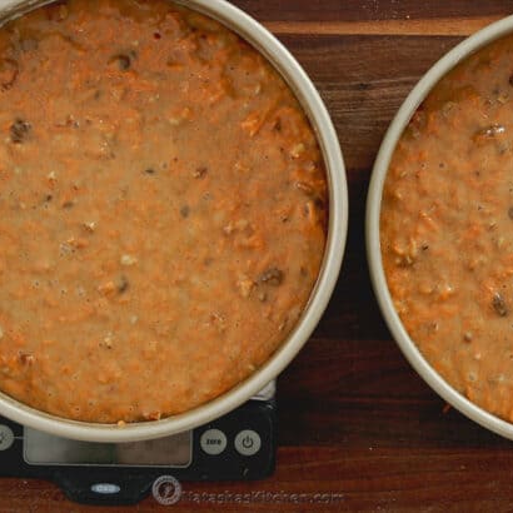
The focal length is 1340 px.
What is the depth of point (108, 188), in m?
0.641
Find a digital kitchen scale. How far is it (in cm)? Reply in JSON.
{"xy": [105, 462], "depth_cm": 69.7}
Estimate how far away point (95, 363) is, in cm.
64.4
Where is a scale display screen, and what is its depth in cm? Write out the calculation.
Position in the image: (106, 451)
Endpoints: (23, 449), (190, 453)
Apparent size = √((190 - 23)² + (453 - 449)²) = 167 px
True size ≈ 8.7 cm
Distance from the camera = focal length × true size / apparent size = 1340 × 8.7 / 167 = 69.8 cm
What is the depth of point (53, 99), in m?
0.640
